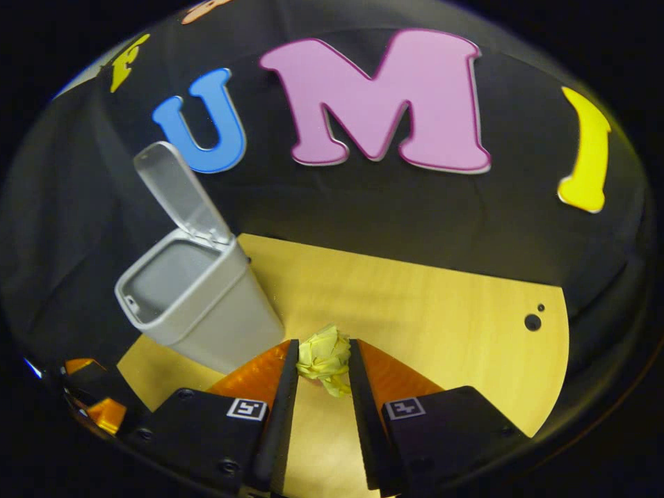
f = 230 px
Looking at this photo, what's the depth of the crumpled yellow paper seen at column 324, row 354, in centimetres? The camera is 11.8 centimetres from the crumpled yellow paper seen at column 324, row 354.
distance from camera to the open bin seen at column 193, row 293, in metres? Roughly 0.212 metres.
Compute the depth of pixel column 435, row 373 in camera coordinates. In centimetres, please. 35.1 centimetres from the camera.
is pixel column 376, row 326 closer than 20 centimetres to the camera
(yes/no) no
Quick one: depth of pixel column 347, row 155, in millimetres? Roughly 449 millimetres.
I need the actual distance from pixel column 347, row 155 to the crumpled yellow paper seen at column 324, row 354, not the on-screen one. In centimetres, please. Approximately 45.1 centimetres.
